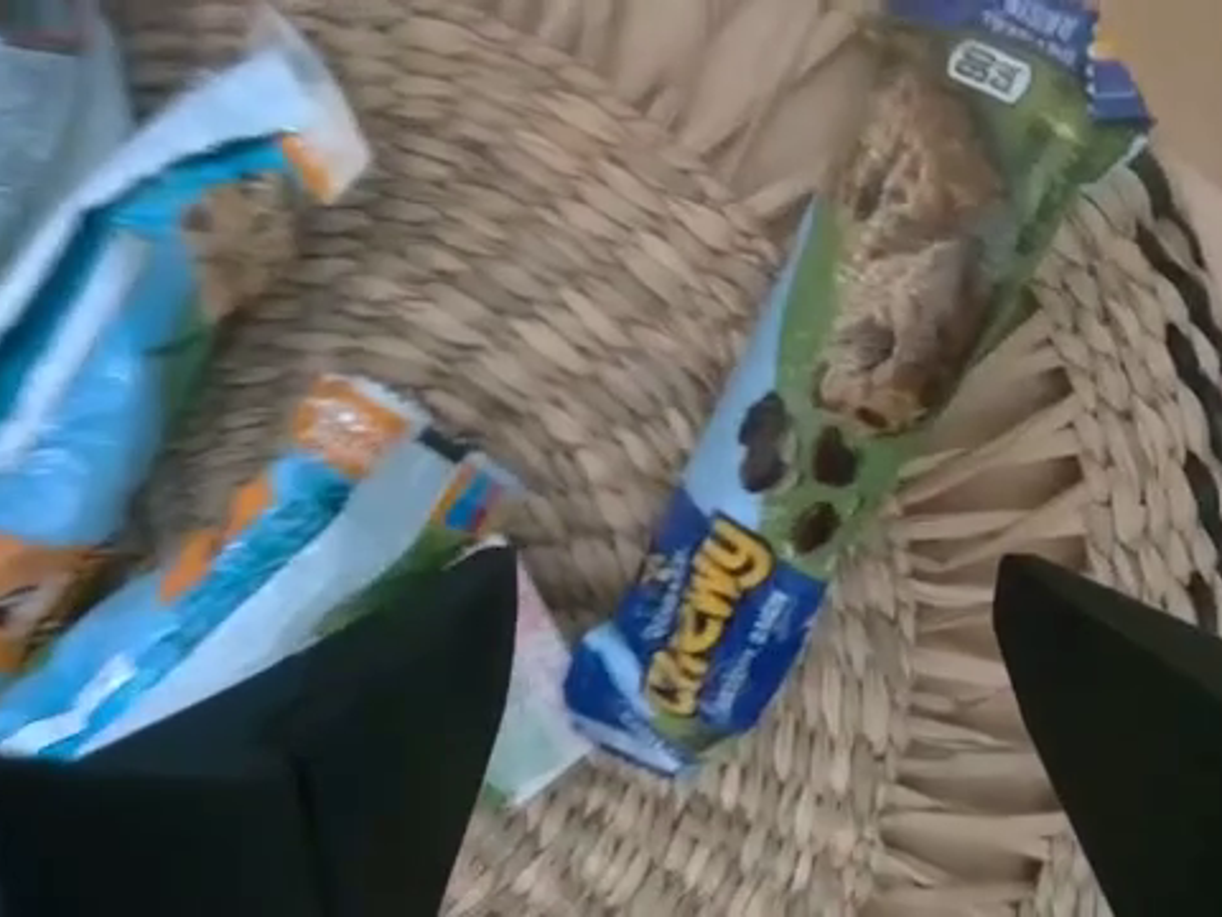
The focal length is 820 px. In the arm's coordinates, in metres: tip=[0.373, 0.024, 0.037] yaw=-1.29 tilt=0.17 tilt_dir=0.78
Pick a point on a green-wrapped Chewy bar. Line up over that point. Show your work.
Green-wrapped Chewy bar: at (856, 419)
Going straight down, the gripper lands at: (766, 548)
Gap right in the picture ~ 0.013 m
Gap up in the picture ~ 0.020 m
Picture right, in the arm's axes = (cos(yaw), sin(yaw)) = (cos(-1.29), sin(-1.29)) = (0.277, -0.961)
Picture up, in the arm's axes = (-sin(yaw), cos(yaw)) = (0.961, 0.277)
Move = gap right * picture right + gap up * picture up = 0.013 * (0.277, -0.961) + 0.020 * (0.961, 0.277) = (0.023, -0.007) m
New position = tip + move = (0.373, 0.024) + (0.023, -0.007) = (0.396, 0.017) m
Length of the move = sqrt(0.023**2 + (-0.007)**2) = 0.024 m
Lined up before the move (within 0.02 m)? 0.024 >= 0.02, so no
